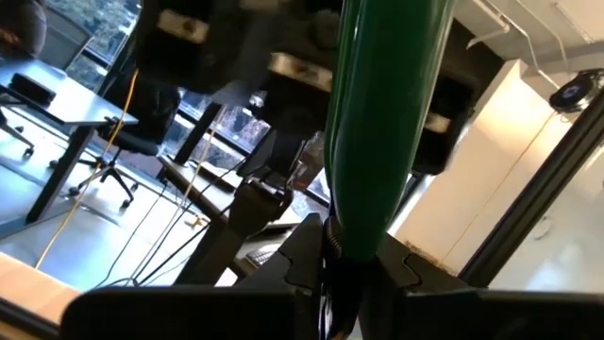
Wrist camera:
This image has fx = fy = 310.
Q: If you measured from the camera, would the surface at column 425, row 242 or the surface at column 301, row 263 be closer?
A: the surface at column 301, row 263
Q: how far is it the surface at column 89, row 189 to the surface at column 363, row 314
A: roughly 316 cm
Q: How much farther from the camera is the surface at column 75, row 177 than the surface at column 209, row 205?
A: roughly 145 cm
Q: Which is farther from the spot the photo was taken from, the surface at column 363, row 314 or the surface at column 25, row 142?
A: the surface at column 25, row 142
